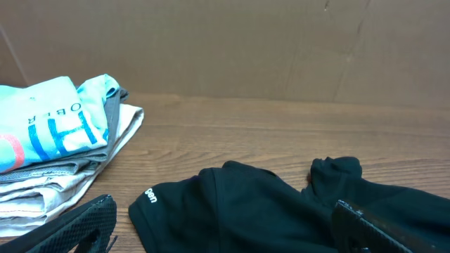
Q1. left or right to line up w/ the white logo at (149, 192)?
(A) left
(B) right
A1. A

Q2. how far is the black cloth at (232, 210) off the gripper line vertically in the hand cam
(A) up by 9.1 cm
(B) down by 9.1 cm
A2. B

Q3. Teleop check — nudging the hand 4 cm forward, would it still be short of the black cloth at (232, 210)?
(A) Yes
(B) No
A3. A

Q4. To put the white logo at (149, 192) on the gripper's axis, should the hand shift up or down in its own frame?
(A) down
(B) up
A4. A

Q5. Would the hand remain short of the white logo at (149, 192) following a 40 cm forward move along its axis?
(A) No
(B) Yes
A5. A

